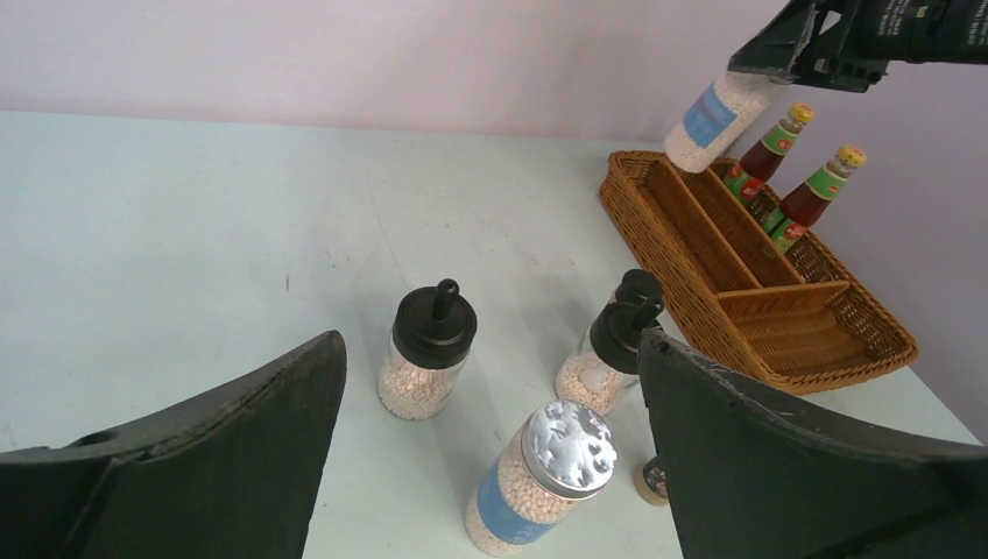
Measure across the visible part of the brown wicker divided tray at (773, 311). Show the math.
Physical size ≈ 40.6 cm
Opposite edges: (621, 151), (844, 384)
Size in pixels = √((844 − 621)² + (384 − 151)²) = 323 px
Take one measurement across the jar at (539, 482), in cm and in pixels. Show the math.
Physical size ≈ 5.4 cm
Opposite edges: (505, 448), (569, 512)
Size in pixels = √((569 − 505)² + (512 − 448)²) = 91 px
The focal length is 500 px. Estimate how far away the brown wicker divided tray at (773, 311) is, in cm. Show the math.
Depth = focal length × physical size ÷ size in pixels = 500 × 40.6 ÷ 323 = 62.8 cm
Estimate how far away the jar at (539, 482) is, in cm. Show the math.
Depth = focal length × physical size ÷ size in pixels = 500 × 5.4 ÷ 91 = 29.7 cm
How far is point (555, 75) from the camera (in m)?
0.742
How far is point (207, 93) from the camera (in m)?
0.592
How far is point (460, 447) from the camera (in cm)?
42.9
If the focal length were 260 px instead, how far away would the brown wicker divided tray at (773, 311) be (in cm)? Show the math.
Depth = focal length × physical size ÷ size in pixels = 260 × 40.6 ÷ 323 = 32.7 cm
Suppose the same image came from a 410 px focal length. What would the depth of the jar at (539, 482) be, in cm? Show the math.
Depth = focal length × physical size ÷ size in pixels = 410 × 5.4 ÷ 91 = 24.3 cm
